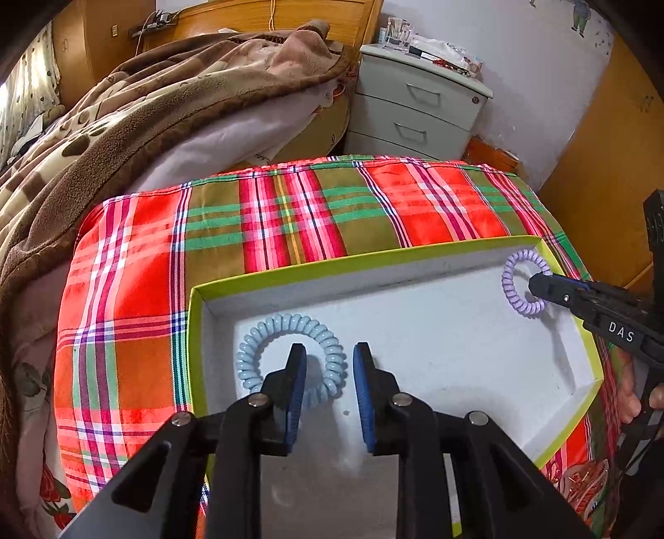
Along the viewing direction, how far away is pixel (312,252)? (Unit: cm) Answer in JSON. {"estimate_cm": 16.6}
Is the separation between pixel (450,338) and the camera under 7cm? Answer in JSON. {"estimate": false}
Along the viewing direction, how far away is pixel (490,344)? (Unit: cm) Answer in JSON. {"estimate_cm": 14.8}
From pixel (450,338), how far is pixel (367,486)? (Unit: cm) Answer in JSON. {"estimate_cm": 10.2}
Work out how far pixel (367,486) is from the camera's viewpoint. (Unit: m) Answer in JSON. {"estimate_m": 0.099}
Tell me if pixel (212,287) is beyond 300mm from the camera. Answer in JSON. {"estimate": false}
